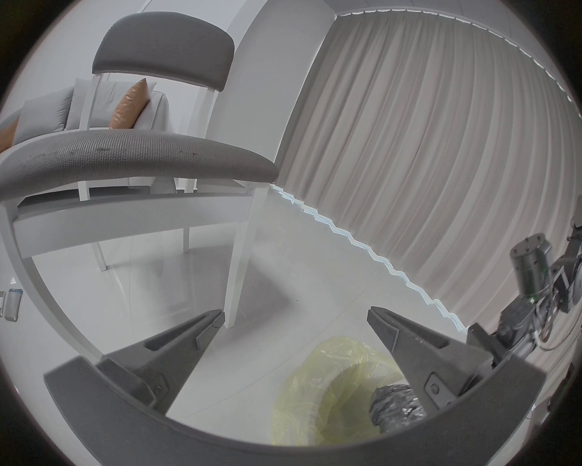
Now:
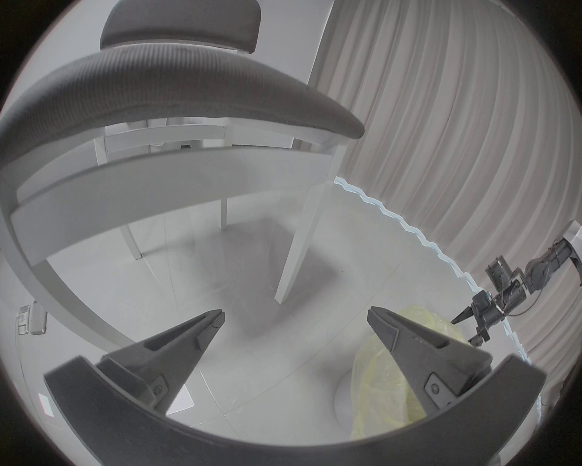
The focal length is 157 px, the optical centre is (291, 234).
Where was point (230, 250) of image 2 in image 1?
[188, 273]
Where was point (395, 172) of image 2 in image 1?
[364, 204]
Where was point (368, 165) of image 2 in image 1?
[338, 197]
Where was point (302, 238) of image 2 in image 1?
[236, 267]
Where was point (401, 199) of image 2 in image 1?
[369, 230]
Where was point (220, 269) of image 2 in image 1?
[175, 290]
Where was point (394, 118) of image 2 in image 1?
[365, 152]
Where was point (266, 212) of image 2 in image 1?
[230, 239]
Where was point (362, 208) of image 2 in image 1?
[330, 238]
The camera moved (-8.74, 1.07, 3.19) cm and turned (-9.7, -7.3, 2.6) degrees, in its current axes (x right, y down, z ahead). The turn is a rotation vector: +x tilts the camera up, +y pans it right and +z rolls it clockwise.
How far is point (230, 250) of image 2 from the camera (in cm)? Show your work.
Match in image 1: (188, 273)
Lens distortion: too large to triangulate
Depth ≈ 53.3 cm
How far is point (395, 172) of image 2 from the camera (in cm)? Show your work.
Match in image 1: (364, 204)
Lens distortion: too large to triangulate
Depth ≈ 112.5 cm
